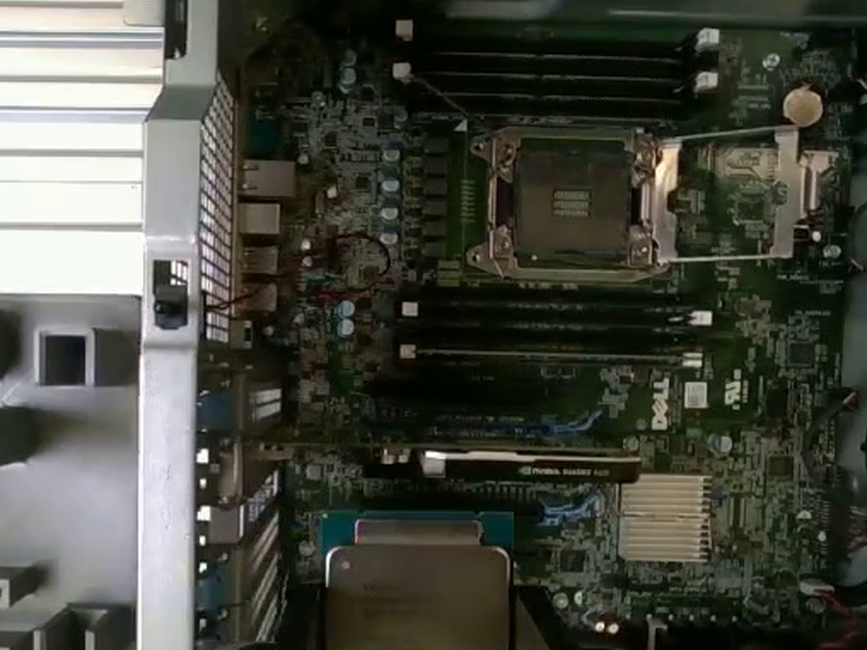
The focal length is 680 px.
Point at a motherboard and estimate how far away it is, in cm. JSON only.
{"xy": [546, 294], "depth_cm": 34.1}
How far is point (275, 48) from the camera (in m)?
0.338
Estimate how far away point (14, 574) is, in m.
0.356
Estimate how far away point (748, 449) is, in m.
0.348
